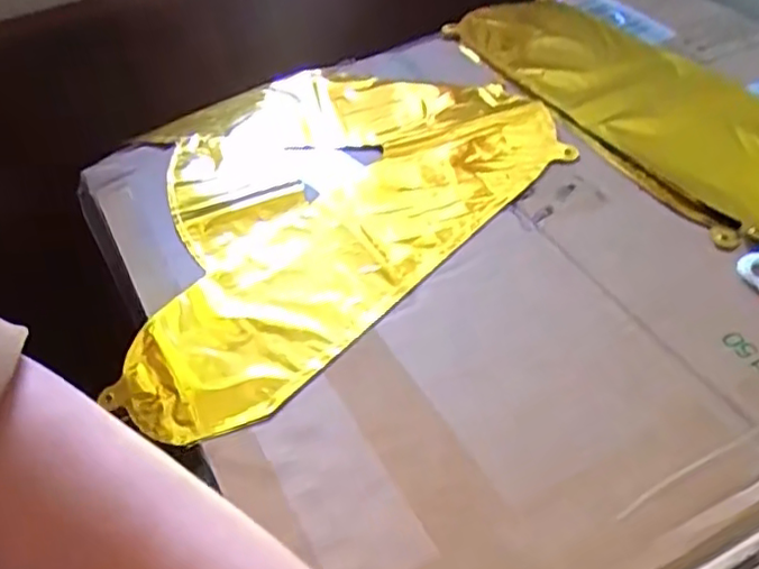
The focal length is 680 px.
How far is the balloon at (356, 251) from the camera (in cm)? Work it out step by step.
Edges: (108, 409), (495, 83)
True size ≈ 36.5 cm
Size in the image = √((495 − 108)² + (409 − 83)²) = 506 px
Depth = focal length × true size / size in the image = 680 × 36.5 / 506 = 49.1 cm
